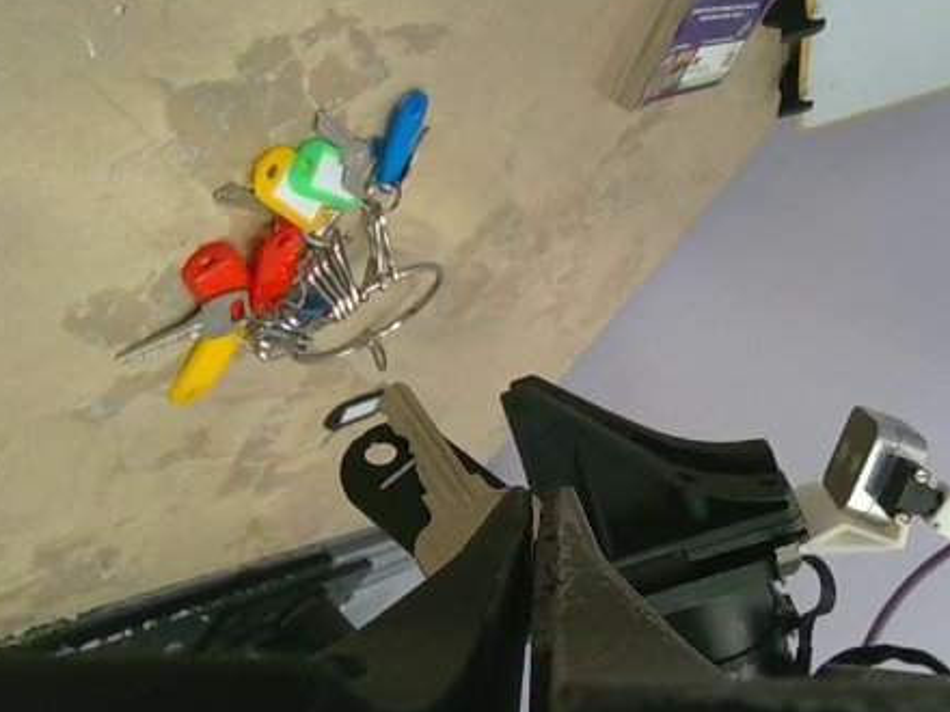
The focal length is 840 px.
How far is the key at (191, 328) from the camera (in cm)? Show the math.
Real span ~ 5.4 cm
Opposite edges: (117, 358), (249, 305)
Span in pixels = sqrt((249 - 117)**2 + (358 - 305)**2) = 142 px
Depth = focal length * real span / span in pixels = 840 * 5.4 / 142 = 31.9 cm
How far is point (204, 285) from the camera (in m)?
0.315
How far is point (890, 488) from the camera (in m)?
0.344
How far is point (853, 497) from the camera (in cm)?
34.5
